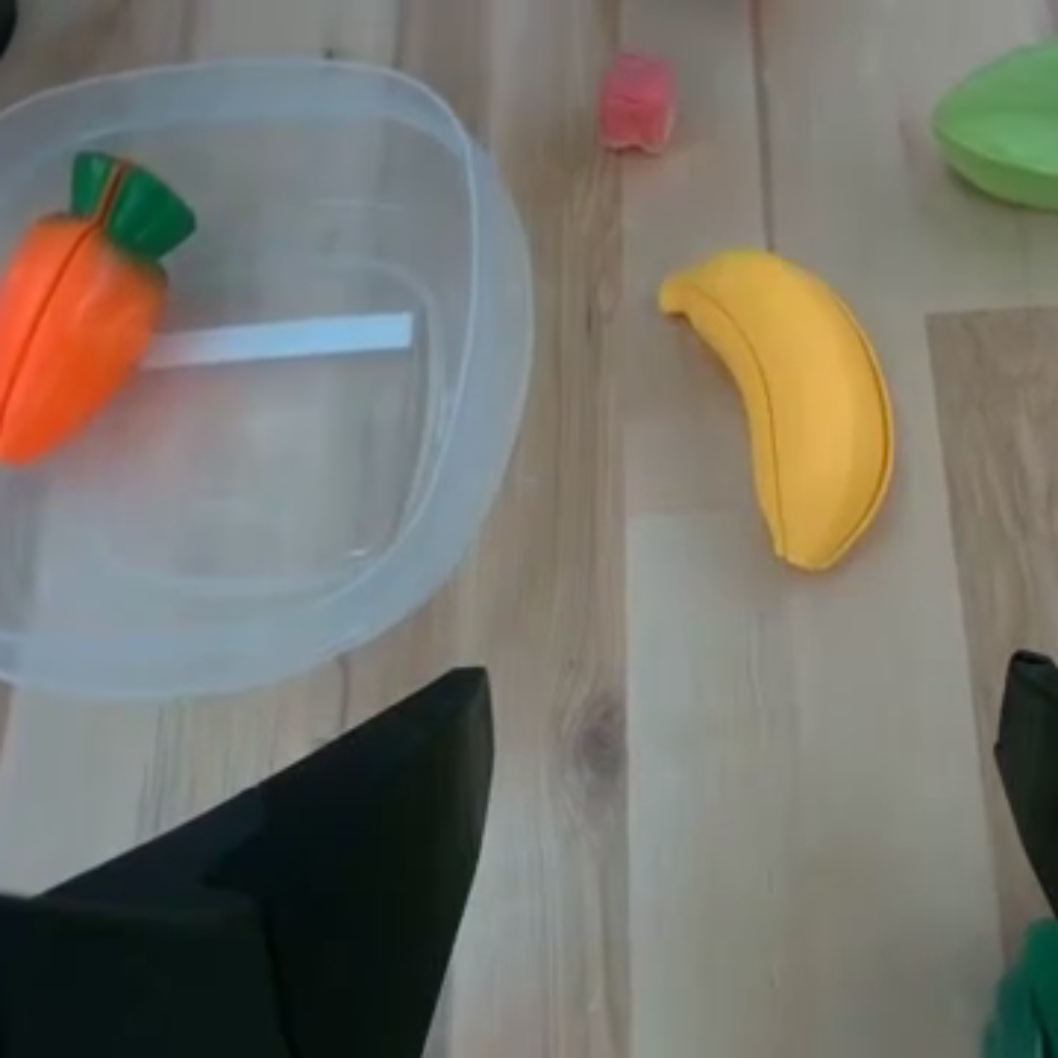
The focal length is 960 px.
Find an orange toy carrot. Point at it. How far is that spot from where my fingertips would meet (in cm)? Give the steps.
Where the fingertips would meet: at (738, 705), depth ≈ 11.0 cm
Orange toy carrot: at (74, 307), depth ≈ 25.8 cm
Ahead = object depth - fingertip depth = 25.8 - 11.0 = 14.8 cm
Right of the fingertips ≈ -16.7 cm
Down from the fingertips ≈ -8.2 cm
Straight-line distance = √(ahead² + right² + down²) = √(14.8² + (-16.7)² + (-8.2)²) = 23.8 cm
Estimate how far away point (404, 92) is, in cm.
25.9
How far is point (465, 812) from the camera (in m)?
0.095
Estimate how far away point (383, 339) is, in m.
0.285
